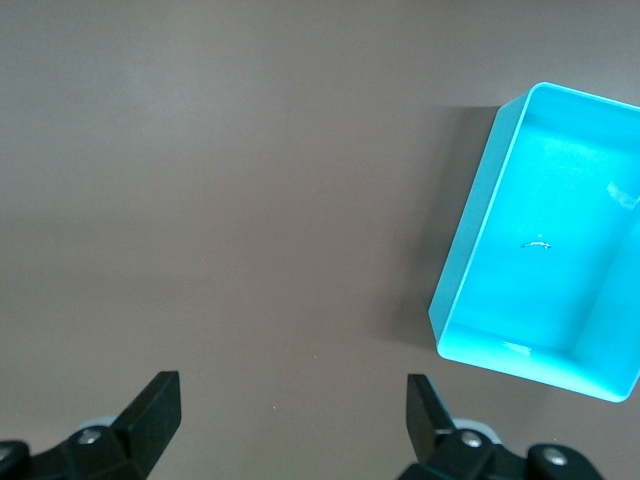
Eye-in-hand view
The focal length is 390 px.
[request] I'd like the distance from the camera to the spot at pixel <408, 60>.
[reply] 480 mm.
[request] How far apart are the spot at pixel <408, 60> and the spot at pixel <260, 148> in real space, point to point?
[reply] 218 mm.
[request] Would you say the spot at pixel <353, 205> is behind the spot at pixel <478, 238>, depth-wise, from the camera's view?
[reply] Yes.
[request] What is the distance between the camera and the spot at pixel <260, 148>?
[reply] 513 mm.
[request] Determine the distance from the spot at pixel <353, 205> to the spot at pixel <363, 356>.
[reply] 228 mm.
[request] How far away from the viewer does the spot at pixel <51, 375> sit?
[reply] 608 mm.
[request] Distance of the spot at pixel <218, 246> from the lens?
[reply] 547 mm.
